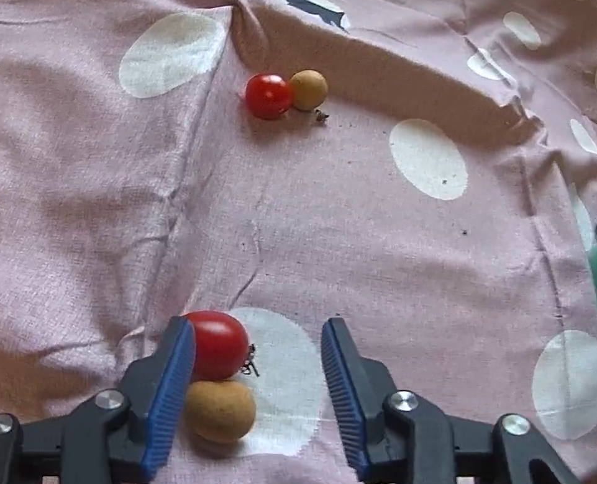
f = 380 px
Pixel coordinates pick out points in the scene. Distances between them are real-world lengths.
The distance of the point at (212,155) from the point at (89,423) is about 14.3 cm.
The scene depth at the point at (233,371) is 13.1 cm.
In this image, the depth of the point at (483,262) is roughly 22.2 cm.
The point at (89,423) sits 6.6 cm from the camera.
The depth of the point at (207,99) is 18.0 cm.
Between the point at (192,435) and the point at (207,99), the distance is 15.5 cm.
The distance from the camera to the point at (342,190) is 21.2 cm.
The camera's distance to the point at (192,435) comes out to 12.4 cm.
